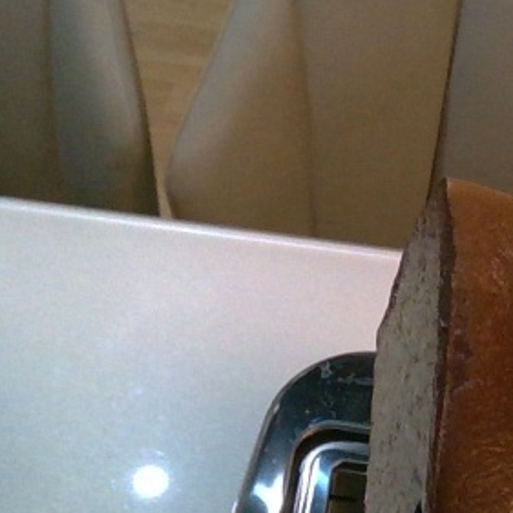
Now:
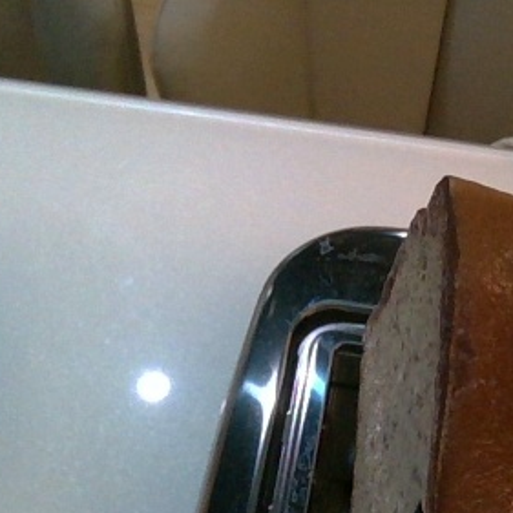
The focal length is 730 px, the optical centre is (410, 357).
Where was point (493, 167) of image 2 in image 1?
hidden
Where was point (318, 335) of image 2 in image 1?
[318, 453]
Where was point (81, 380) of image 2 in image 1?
[90, 486]
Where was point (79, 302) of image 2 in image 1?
[91, 410]
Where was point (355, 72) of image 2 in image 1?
[354, 190]
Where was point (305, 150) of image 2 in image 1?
[307, 266]
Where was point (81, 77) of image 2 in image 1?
[99, 196]
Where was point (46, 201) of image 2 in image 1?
[64, 315]
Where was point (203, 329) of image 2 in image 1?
[208, 436]
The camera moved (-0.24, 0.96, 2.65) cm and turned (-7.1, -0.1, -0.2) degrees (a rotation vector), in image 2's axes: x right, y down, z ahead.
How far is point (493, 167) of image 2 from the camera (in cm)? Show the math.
Match in image 1: hidden, so can't triangulate
Estimated depth ~ 56.1 cm
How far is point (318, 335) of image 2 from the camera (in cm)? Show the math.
Match in image 1: (318, 453)
Lens distortion: small
Corrected for the turn = (318, 453) rotated by (7.1, 0.1, 0.2) degrees = (320, 362)
Disparity in y = 362 - 335 = 27 px
Pixels from centre = 362 - 357 = 5 px
Depth = (focal length * move down - pixels from centre * move ahead) / disparity = (730 * 0.96 - 5 * 2.65) / 27 = (700.8 - 13.25) / 27 = 687.55 / 27 = 25.5 cm
